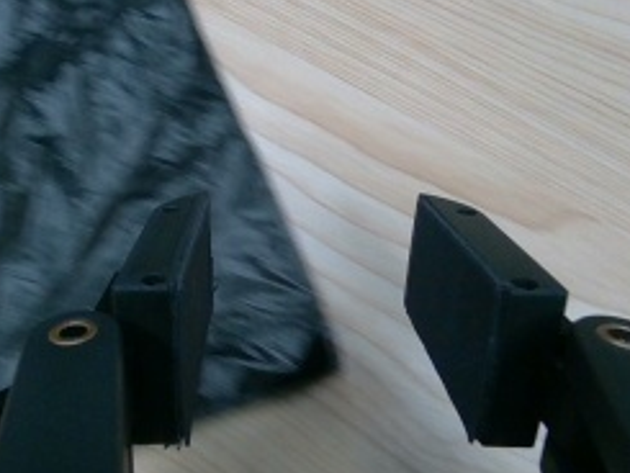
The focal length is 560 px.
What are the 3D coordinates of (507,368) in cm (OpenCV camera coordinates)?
(2.5, 1.7, 7.7)

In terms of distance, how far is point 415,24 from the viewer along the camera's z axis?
0.183m

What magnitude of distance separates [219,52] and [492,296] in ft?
0.411

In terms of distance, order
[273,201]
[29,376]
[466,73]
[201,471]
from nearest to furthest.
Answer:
[29,376] → [201,471] → [273,201] → [466,73]

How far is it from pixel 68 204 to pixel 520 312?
11.5 cm

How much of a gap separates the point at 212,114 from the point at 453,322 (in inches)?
3.94

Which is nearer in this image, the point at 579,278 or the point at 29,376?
the point at 29,376

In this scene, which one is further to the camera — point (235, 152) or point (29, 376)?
point (235, 152)

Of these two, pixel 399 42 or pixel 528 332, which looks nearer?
pixel 528 332

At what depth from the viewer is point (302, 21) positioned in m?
0.179

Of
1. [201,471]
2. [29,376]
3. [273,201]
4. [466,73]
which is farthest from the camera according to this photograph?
[466,73]

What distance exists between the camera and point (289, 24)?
17.8 centimetres

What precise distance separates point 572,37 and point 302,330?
133 millimetres

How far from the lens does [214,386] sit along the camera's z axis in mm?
130

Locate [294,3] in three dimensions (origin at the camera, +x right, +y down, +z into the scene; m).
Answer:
(-0.007, -0.077, 0.182)

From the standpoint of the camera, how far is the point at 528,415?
0.080 m

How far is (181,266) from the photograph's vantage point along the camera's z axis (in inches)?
3.03

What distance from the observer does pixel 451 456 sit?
0.131 m

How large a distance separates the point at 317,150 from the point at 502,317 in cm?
9.5

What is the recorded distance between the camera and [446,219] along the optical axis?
0.304ft

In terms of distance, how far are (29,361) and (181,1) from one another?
0.477 ft

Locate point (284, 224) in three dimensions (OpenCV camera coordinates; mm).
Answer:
(-9, -3, 149)

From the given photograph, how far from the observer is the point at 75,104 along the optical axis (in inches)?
6.08
